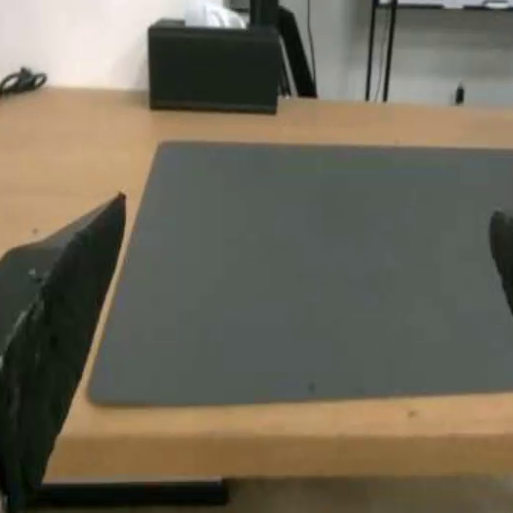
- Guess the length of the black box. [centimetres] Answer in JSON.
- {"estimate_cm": 19.8}
